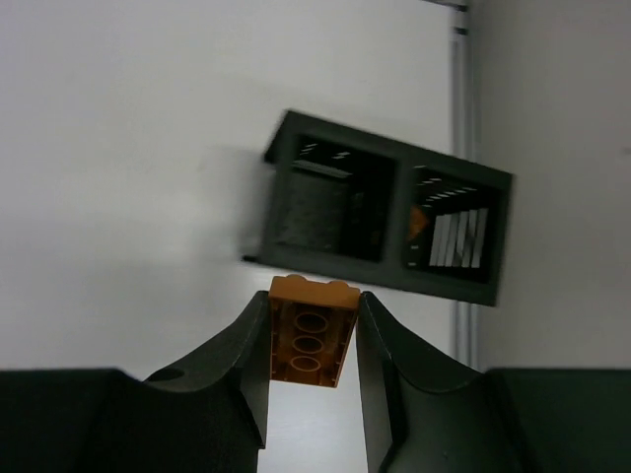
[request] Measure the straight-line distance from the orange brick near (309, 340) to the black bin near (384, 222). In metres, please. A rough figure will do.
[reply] About 0.17 m, straight-line.
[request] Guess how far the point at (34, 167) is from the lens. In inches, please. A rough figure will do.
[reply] It's 13 in away.
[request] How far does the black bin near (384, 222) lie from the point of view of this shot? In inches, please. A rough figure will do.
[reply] About 11 in from the camera.
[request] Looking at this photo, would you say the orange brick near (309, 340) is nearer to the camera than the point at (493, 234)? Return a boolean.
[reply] true
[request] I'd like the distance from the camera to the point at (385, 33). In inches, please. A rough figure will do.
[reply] Its depth is about 17 in.
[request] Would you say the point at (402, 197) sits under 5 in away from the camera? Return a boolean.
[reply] false
